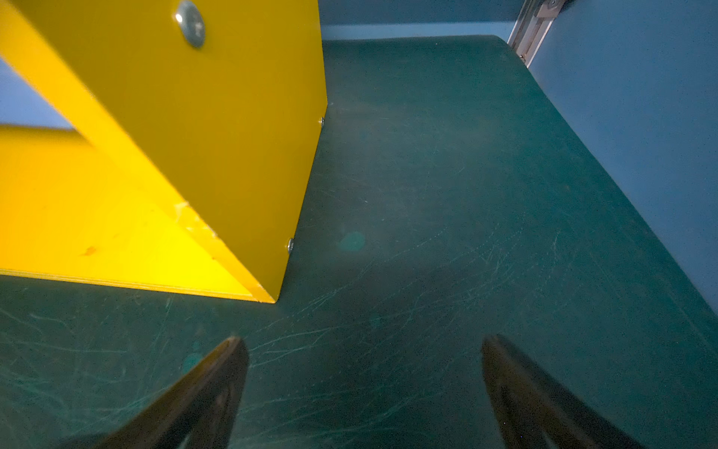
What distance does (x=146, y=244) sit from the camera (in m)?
0.176

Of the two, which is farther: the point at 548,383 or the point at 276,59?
the point at 276,59

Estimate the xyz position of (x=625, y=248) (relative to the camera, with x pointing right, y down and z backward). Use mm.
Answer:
(215, 29, -203)

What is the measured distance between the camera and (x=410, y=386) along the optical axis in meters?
0.145

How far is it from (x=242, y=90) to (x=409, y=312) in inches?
5.97

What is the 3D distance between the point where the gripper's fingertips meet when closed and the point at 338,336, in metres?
0.067

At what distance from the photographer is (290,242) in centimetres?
18.1

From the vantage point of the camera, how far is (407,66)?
0.334 metres

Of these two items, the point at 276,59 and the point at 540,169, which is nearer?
the point at 276,59

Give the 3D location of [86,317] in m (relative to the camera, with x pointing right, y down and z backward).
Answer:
(-0.171, 0.063, -0.157)

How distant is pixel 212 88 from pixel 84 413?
0.567 feet

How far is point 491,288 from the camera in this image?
17.9 centimetres

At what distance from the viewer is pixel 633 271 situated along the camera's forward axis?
193 mm

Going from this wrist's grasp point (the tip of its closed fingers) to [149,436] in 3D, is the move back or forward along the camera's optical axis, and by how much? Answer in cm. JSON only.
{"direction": "back", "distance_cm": 4.1}

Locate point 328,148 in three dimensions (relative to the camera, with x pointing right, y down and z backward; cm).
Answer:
(-3.0, -5.6, -24.5)

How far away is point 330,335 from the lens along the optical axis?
157 millimetres

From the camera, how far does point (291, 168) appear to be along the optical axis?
176mm

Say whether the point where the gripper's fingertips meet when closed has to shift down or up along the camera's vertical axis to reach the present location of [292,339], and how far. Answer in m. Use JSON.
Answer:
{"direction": "down", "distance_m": 0.023}

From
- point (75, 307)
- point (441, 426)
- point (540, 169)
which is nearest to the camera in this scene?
point (441, 426)

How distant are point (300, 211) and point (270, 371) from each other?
0.104m

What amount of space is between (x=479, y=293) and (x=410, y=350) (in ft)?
0.206

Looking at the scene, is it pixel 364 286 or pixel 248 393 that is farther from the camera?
pixel 364 286

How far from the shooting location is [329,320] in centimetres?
16.2

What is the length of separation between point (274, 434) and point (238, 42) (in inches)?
6.93

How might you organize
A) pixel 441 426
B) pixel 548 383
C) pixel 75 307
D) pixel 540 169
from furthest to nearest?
pixel 540 169
pixel 75 307
pixel 441 426
pixel 548 383

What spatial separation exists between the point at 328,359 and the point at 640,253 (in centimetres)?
25.3

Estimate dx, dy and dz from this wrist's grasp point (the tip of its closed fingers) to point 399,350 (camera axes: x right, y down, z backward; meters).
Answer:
(0.024, 0.030, -0.060)
